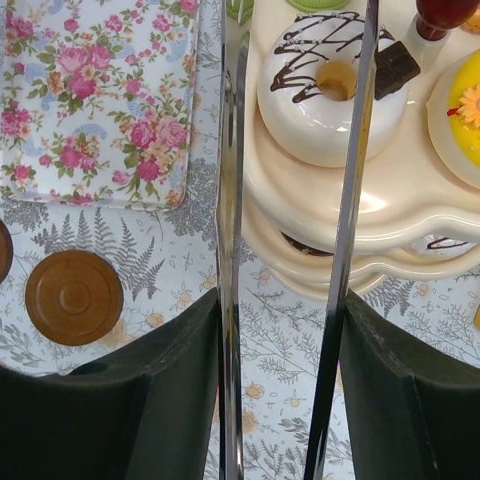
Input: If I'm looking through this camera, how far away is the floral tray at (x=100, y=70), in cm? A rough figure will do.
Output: 44 centimetres
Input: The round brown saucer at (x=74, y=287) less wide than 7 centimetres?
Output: nope
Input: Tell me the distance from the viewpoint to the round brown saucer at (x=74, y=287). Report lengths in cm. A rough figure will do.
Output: 44 centimetres
